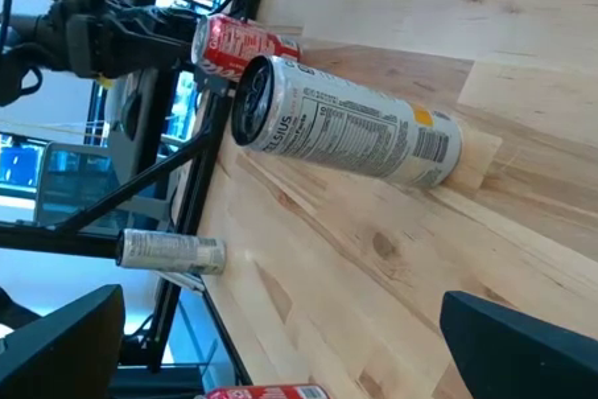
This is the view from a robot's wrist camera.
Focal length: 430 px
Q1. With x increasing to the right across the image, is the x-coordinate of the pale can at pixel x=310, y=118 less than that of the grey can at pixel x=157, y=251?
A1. No

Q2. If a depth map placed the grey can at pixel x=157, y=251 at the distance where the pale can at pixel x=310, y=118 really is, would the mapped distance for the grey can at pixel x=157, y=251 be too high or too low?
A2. Too low

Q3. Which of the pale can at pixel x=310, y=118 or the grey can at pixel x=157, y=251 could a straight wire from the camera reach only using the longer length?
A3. The grey can

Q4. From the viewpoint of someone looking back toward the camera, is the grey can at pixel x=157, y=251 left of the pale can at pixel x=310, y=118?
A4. No

